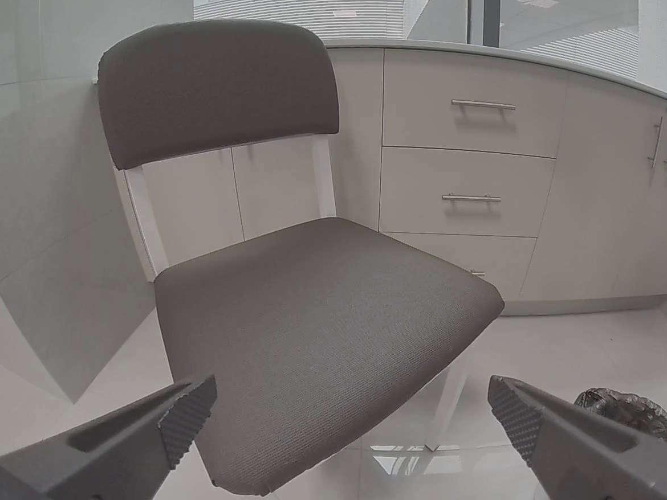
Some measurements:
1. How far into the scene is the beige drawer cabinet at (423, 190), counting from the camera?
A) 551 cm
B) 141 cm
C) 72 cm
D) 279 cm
C
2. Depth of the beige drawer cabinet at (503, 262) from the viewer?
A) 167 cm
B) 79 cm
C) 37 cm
B
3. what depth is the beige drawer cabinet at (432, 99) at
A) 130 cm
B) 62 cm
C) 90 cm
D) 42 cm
B
